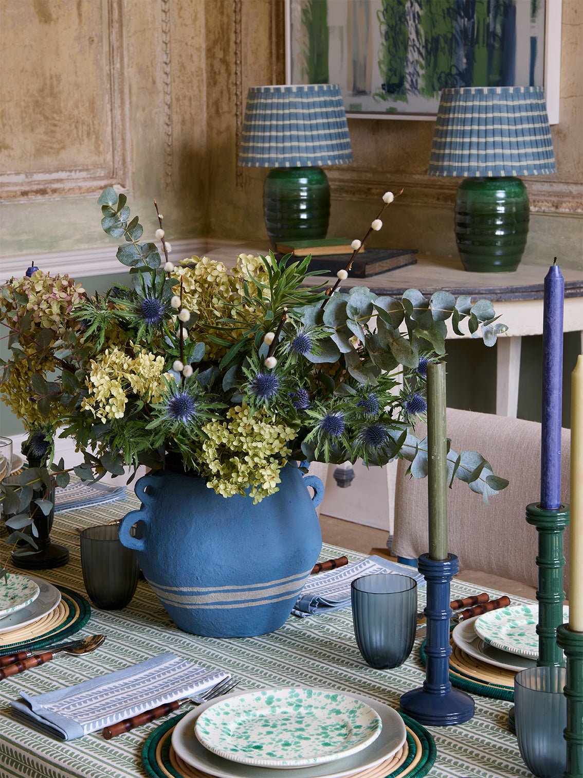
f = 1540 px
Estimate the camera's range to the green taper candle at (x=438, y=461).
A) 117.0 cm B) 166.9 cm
B
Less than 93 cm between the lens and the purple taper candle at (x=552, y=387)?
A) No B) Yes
A
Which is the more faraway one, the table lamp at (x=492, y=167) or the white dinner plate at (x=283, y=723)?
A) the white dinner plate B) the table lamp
B
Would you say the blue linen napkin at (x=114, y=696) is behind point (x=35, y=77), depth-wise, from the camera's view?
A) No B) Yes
A
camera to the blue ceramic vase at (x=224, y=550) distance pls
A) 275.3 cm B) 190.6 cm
B
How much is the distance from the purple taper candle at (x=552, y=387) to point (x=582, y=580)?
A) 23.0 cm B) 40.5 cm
A
